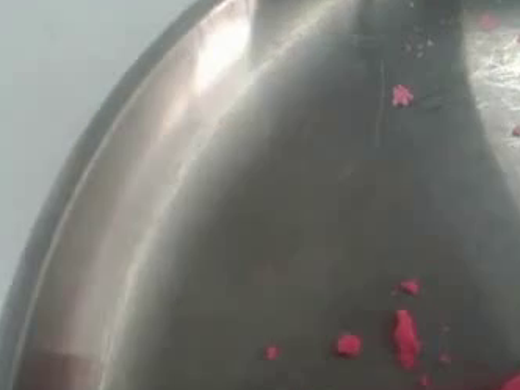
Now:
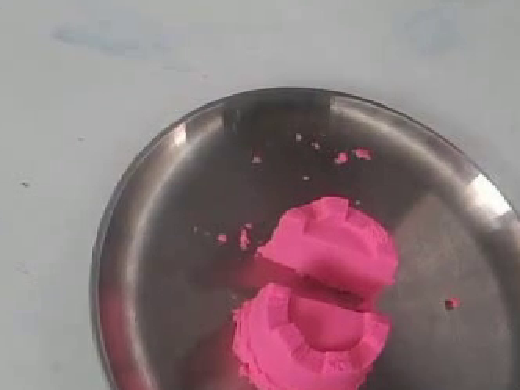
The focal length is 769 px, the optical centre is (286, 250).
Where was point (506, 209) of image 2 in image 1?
out of view
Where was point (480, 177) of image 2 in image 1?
out of view
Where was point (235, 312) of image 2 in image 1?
out of view
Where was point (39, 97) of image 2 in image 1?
out of view
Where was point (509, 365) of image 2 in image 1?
out of view
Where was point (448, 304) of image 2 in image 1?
out of view
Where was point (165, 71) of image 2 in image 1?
out of view
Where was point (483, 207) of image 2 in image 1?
out of view
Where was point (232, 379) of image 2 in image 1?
out of view
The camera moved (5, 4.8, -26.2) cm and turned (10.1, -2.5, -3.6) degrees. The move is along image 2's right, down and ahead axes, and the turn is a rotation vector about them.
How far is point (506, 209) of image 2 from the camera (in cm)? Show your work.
In image 1: out of view, so can't triangulate
Depth ≈ 45.3 cm
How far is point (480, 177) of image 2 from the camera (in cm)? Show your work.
In image 1: out of view, so can't triangulate
Depth ≈ 45.9 cm
